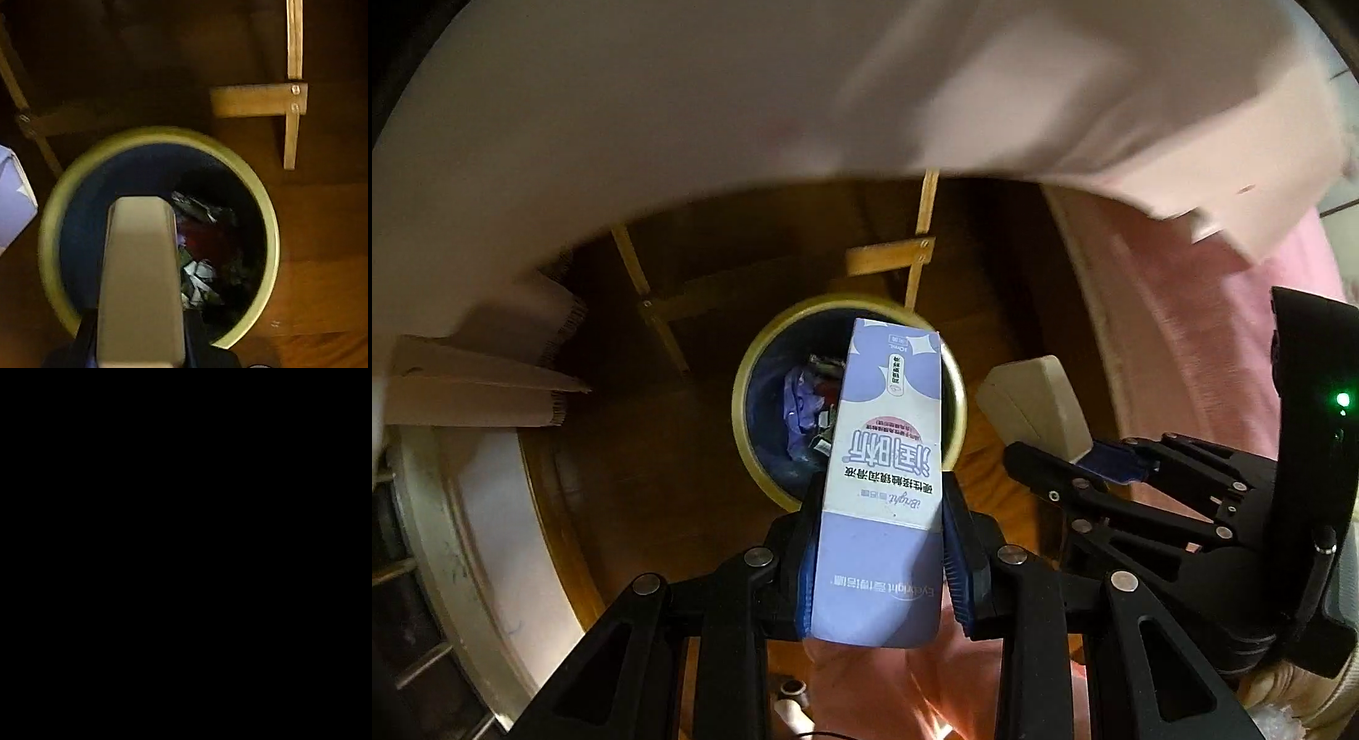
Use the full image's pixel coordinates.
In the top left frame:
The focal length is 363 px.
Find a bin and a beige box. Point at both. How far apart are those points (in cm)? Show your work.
Bin: pixel (270, 235), depth ~ 33.8 cm
Beige box: pixel (141, 282), depth ~ 11.7 cm
Offset across the image ~ 12.4 cm
Depth offset = 33.8 - 11.7 = 22.1 cm
Total distance = sqrt(offset across the image**2 + depth offset**2) = sqrt(12.4**2 + 22.1**2) = 25.3 cm
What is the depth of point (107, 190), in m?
0.423
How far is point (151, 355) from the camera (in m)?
0.099
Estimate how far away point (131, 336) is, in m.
0.104
